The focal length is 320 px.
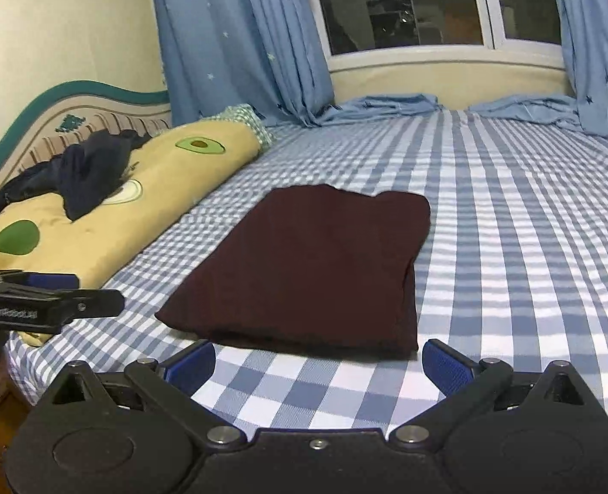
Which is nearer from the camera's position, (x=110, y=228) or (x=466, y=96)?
(x=110, y=228)

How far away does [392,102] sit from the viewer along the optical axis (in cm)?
128.3

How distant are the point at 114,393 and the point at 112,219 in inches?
24.55

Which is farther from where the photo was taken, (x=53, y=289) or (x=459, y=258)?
(x=459, y=258)

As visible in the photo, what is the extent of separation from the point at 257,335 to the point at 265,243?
6.63 inches

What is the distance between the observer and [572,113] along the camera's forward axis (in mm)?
830

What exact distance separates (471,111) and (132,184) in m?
1.301

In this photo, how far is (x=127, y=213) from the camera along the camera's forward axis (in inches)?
23.73

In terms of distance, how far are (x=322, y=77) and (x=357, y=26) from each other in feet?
1.290

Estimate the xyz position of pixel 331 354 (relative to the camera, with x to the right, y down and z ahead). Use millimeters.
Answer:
(25, 102, 293)

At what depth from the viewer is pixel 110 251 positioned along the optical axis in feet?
1.797

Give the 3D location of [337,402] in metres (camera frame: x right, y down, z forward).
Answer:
(0.027, 0.130, 0.246)

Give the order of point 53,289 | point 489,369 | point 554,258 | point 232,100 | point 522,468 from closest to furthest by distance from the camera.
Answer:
1. point 522,468
2. point 489,369
3. point 53,289
4. point 554,258
5. point 232,100

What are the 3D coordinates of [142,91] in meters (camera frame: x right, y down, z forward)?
(-0.894, -0.861, 1.456)

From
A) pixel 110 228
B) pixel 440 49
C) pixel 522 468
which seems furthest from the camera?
pixel 440 49

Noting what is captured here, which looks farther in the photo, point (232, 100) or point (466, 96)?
point (232, 100)

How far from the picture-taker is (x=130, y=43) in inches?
51.00

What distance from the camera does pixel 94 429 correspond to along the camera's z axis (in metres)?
0.048

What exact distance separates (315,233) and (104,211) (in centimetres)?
47.5

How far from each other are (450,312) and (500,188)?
356 mm

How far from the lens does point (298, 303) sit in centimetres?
32.5

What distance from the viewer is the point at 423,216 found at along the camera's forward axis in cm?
43.1

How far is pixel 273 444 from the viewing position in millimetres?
51
